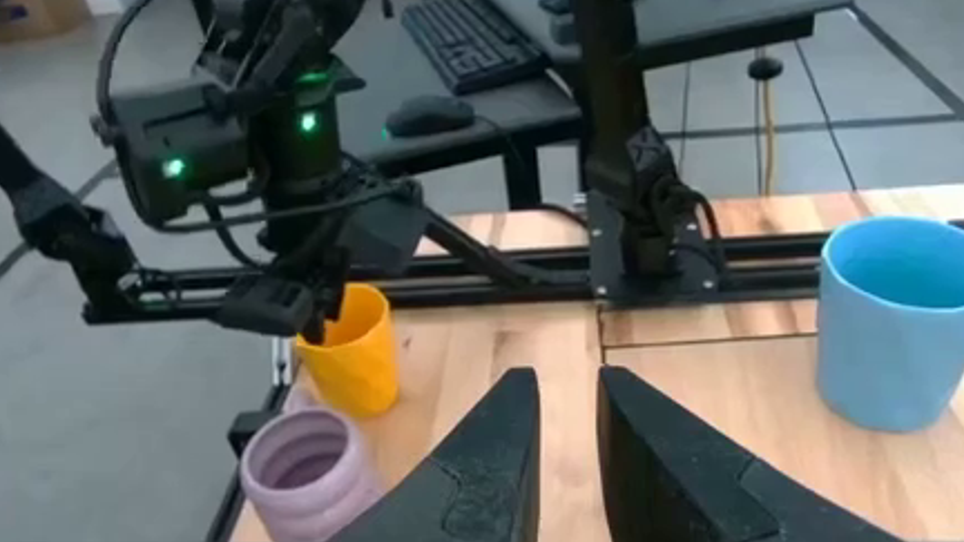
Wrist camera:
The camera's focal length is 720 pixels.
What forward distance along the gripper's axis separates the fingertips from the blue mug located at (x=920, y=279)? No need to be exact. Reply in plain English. The approach-axis offset between the TCP and the blue mug located at (x=920, y=279) is 283 mm.
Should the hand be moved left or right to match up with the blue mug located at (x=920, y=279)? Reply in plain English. Compared with the jaws, the blue mug located at (x=920, y=279) is off to the right.
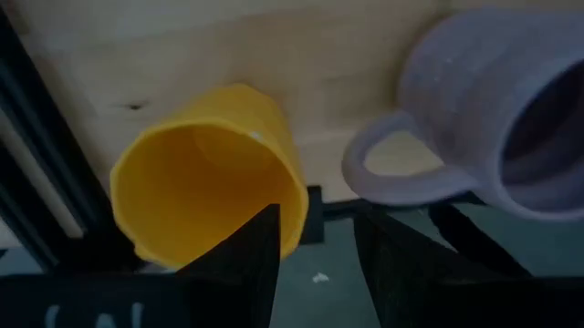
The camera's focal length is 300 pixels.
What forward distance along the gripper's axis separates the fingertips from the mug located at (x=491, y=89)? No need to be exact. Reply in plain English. The approach-axis offset between the TCP and the mug located at (x=491, y=89) is 22 mm.
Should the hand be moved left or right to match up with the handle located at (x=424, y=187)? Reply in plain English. Compared with the jaws, the handle located at (x=424, y=187) is off to the right.
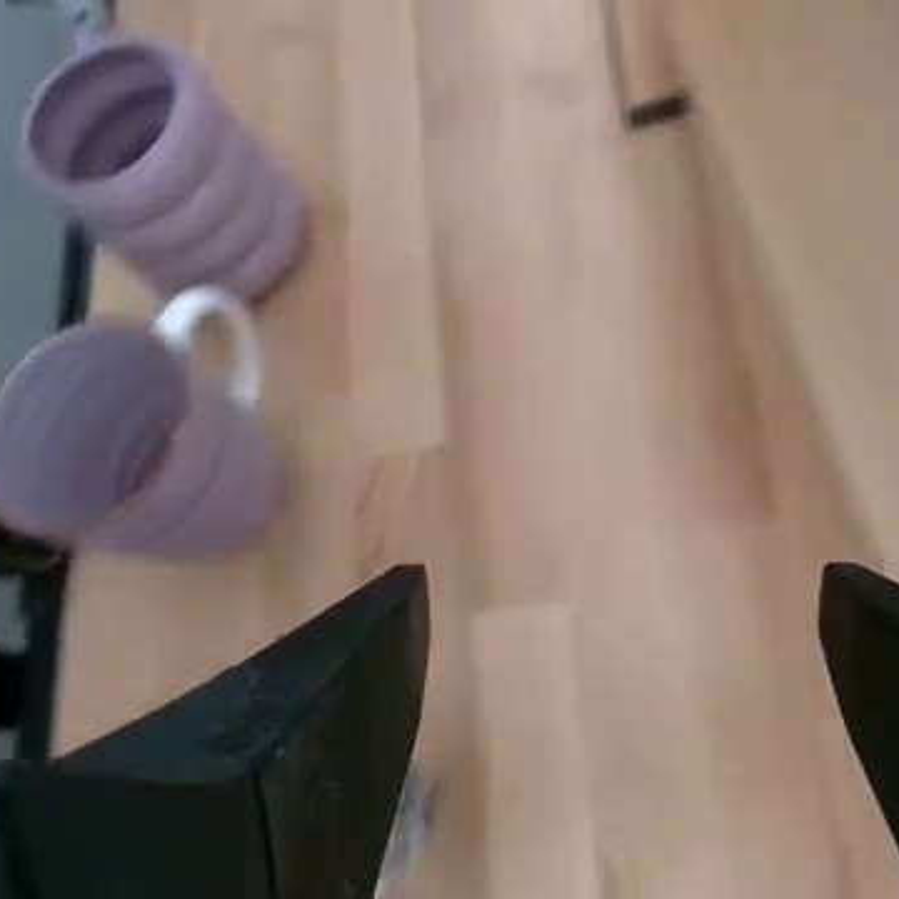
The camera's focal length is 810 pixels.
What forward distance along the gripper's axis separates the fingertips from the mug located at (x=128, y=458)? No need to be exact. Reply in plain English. The approach-axis offset between the TCP and the mug located at (x=128, y=458) is 235 mm.
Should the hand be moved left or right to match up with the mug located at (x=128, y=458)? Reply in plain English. Compared with the jaws, the mug located at (x=128, y=458) is off to the left.
